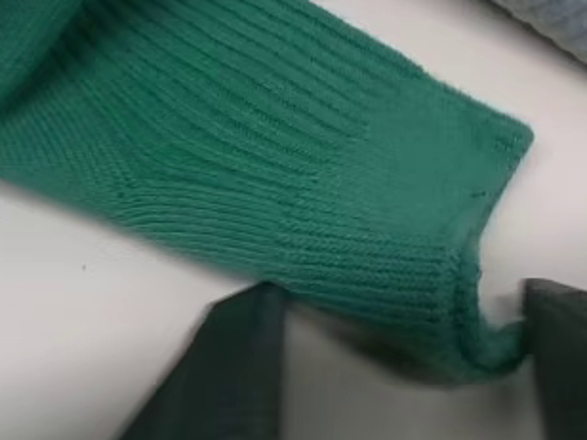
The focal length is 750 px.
what depth is point (328, 345) at -> Maybe 0.101m.
Find the distance between point (429, 429) and the camera. -> Estimated at 0.095m.
Is point (307, 366) out past 0.17m from the camera? -> No.
Give me the direct distance from point (439, 82) to point (429, 429). -> Approximately 0.054m.
Give me the depth of point (393, 92). -> Somewhere near 0.118m.
Taking depth into account, what's the distance between point (269, 132) and point (328, 345)? -> About 0.034m apart.
